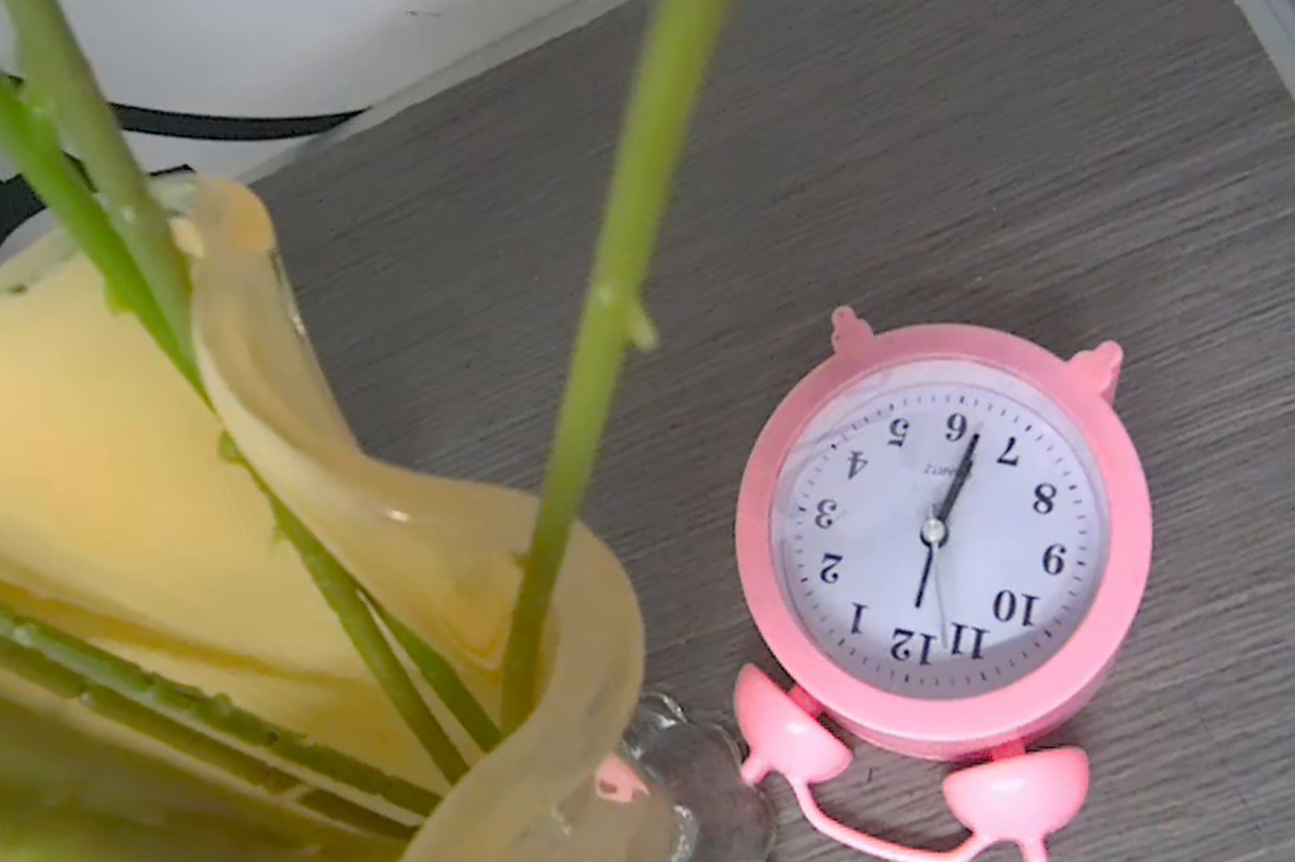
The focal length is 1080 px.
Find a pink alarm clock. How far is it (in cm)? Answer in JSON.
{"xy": [938, 483], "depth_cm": 29.4}
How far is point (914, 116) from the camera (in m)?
0.363
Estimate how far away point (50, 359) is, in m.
0.138
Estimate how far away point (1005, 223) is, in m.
0.341
